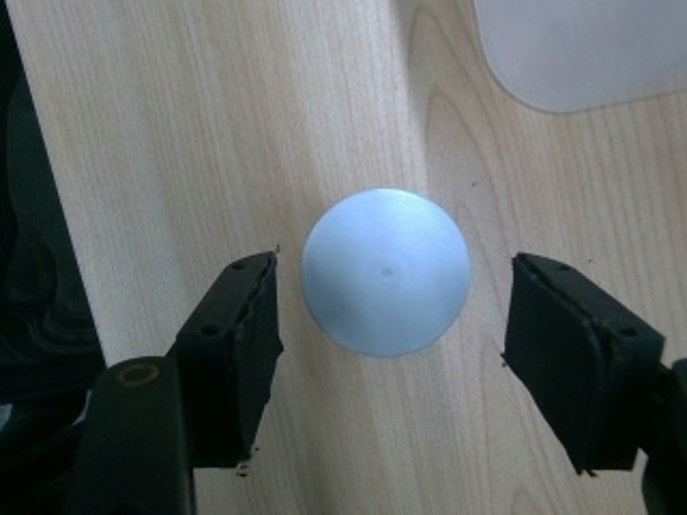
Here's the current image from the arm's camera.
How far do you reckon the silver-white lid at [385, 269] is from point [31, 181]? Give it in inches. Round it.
Around 8 inches

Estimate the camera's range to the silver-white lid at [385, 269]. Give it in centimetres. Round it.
Around 11 centimetres

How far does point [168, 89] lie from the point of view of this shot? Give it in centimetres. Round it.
Around 16 centimetres

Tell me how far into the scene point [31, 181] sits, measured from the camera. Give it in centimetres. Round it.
Around 22 centimetres

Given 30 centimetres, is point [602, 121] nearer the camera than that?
Yes

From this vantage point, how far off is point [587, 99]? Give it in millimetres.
Around 159 millimetres

